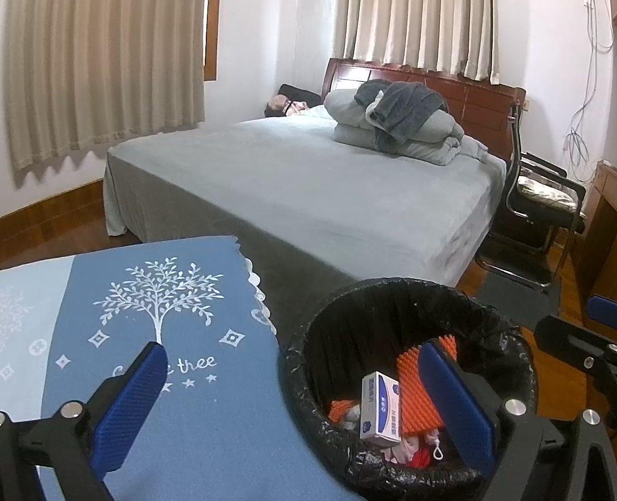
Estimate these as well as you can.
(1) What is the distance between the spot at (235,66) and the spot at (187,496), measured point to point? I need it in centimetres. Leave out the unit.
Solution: 292.5
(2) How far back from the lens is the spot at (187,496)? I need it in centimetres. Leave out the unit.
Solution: 19.9
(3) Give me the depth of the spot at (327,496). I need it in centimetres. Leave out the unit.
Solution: 21.8
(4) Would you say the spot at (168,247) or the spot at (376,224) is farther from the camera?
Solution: spot at (376,224)
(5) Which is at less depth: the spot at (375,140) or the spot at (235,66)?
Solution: spot at (375,140)
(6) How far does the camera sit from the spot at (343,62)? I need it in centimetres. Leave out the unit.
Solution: 248.8
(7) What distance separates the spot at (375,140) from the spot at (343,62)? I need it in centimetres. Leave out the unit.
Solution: 148.5
